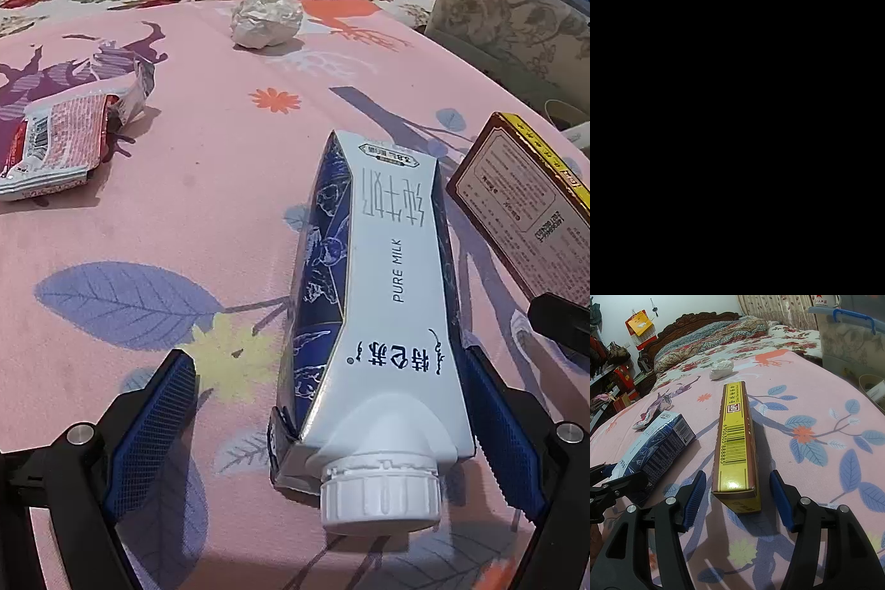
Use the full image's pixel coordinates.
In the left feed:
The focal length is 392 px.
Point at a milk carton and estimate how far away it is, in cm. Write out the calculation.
Position in the image: (383, 287)
Edges: (291, 324), (459, 354)
Apparent size = sqrt((459 - 291)^2 + (354 - 324)^2) = 171 px
Actual size: about 4.5 cm
Distance = focal length * actual size / apparent size = 392 * 4.5 / 171 = 10.3 cm
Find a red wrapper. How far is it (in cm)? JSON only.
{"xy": [58, 140], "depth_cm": 16.0}
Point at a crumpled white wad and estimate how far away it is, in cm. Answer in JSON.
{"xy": [266, 17], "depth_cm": 27.1}
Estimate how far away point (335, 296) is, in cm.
10.0
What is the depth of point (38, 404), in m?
0.097
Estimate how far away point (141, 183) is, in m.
0.167
